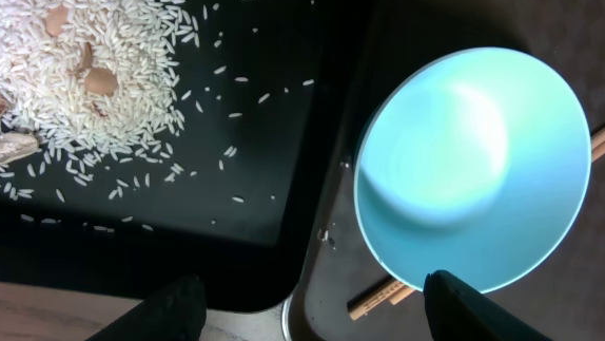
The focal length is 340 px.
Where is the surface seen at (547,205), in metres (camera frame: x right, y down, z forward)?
(0.134, 0.019, 0.182)

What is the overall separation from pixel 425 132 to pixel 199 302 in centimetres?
15.4

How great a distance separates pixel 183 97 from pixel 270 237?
0.299ft

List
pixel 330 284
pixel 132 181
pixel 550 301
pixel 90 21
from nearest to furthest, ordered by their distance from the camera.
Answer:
pixel 90 21, pixel 132 181, pixel 330 284, pixel 550 301

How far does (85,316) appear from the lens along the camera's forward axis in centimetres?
20.3

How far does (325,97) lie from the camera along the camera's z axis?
188 mm

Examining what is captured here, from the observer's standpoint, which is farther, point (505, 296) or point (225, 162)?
point (505, 296)

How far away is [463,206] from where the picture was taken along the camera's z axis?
20.6cm

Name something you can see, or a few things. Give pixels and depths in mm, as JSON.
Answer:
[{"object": "black tray", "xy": [237, 243], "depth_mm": 201}, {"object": "light blue bowl", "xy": [473, 168], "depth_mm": 204}]

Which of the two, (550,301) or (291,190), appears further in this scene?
(550,301)

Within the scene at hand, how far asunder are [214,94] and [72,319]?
15.6cm

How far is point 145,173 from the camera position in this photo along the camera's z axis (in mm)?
186

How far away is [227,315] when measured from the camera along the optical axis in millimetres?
216

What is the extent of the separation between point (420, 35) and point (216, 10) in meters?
0.110

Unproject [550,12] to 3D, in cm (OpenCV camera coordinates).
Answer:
(14.4, -9.2, 19.3)

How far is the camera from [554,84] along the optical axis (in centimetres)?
16.9

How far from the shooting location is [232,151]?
0.189m

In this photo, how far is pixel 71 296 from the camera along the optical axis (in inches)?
7.85
